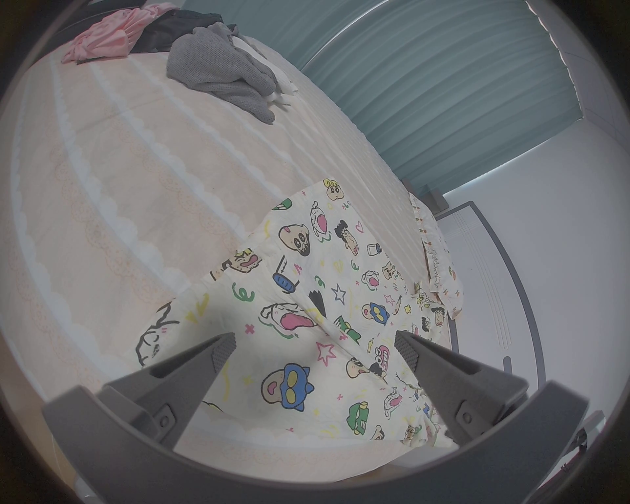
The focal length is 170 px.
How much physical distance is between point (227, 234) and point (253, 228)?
1.16 inches

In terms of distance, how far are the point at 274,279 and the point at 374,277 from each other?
0.709ft

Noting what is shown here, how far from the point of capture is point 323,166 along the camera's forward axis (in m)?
0.332

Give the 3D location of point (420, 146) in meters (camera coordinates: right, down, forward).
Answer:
(0.906, -0.894, 1.150)

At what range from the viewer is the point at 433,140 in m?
1.072

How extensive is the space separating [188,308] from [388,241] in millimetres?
438

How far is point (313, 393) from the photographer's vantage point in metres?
0.135

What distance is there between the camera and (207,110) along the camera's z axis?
178mm

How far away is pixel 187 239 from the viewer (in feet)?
0.393

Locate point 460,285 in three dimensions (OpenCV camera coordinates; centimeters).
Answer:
(72.4, 16.5, 67.0)

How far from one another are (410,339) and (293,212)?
177 mm

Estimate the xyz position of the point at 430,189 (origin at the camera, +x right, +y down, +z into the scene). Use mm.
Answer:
(1172, -627, 1443)

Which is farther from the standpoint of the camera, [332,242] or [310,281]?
[332,242]

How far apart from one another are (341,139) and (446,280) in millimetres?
689

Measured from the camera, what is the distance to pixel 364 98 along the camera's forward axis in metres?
0.974

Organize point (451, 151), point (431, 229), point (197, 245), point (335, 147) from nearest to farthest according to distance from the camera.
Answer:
point (197, 245)
point (335, 147)
point (431, 229)
point (451, 151)

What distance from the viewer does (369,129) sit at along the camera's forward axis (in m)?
1.141

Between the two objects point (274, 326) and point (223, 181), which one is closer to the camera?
point (274, 326)

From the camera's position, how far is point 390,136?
1.153 meters

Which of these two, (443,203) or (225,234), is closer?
(225,234)

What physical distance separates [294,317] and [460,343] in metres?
1.023

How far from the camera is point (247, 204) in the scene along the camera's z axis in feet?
0.572

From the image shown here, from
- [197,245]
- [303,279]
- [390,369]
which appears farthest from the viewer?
[390,369]
